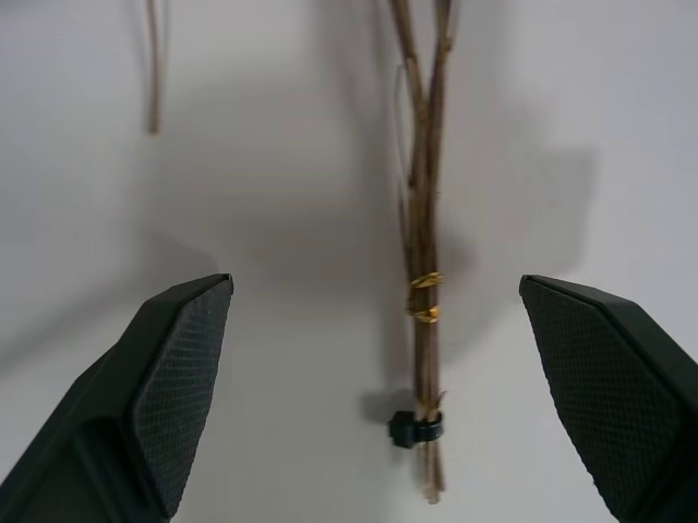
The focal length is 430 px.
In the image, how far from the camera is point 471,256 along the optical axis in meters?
0.109

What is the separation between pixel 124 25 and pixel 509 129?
0.314ft

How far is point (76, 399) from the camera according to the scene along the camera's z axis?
60 millimetres

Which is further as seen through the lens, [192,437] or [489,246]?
[489,246]

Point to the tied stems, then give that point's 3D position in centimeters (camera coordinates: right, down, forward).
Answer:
(424, 295), at (2.0, 0.8, 10.9)

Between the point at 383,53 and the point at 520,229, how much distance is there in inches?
2.18

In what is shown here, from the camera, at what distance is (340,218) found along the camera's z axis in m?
0.108

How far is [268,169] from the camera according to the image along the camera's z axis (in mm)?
106

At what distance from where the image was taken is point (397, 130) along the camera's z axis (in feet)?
0.344

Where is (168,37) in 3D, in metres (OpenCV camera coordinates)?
(-0.041, -0.054, 0.101)

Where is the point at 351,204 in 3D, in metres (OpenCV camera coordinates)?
(0.002, -0.015, 0.107)

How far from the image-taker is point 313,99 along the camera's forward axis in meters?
0.104

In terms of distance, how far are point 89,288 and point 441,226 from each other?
0.291 feet

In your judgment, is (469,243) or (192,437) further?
(469,243)

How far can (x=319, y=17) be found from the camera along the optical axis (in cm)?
10.2

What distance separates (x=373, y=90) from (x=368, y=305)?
53 mm

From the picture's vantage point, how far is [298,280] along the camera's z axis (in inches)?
4.31

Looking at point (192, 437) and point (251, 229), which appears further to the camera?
point (251, 229)
